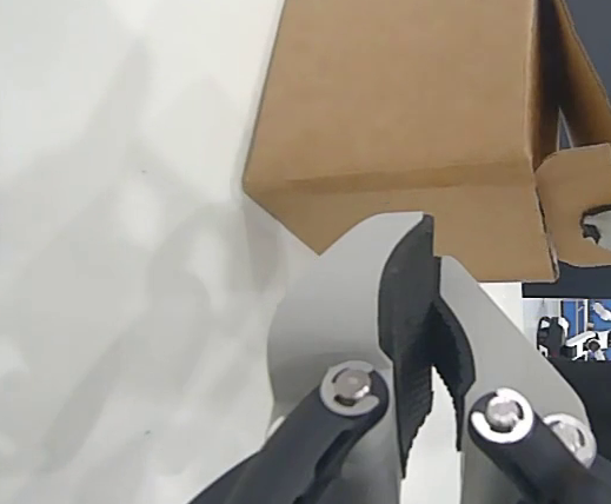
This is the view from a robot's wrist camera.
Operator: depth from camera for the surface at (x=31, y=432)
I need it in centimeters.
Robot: 11.2 cm
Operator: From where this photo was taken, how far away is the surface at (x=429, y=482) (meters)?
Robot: 0.319 m
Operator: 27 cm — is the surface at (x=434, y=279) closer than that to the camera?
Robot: yep
